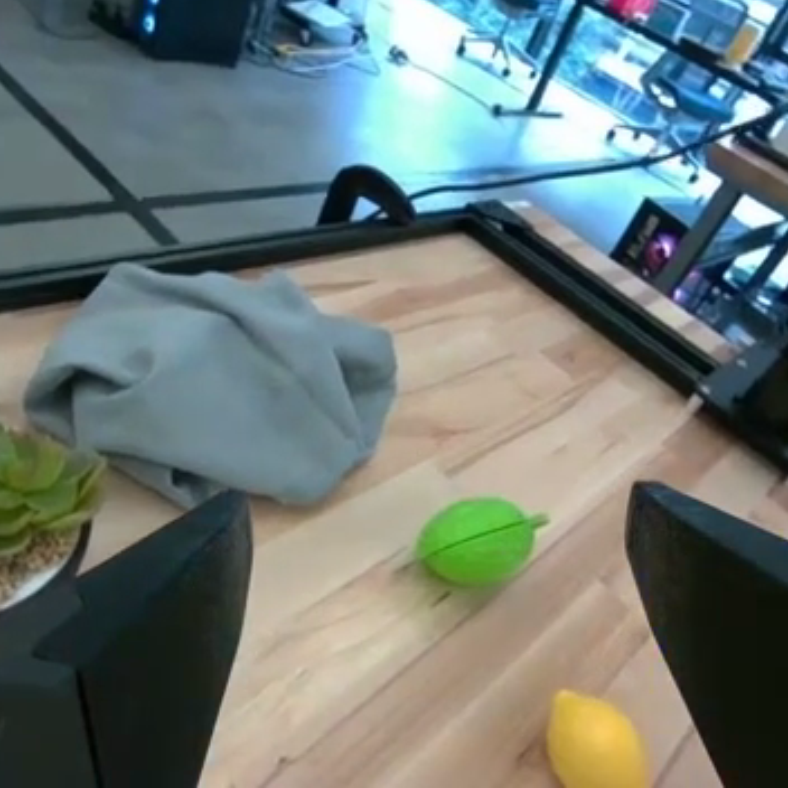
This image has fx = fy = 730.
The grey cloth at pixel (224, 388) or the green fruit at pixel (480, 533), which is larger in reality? grey cloth
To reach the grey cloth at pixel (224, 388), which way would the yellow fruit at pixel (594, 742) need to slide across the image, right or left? left
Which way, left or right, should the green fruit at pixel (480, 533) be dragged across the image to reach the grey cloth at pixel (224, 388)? left
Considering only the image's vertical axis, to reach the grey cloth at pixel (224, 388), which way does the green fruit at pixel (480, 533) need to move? up
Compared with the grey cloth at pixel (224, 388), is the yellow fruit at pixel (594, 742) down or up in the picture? down
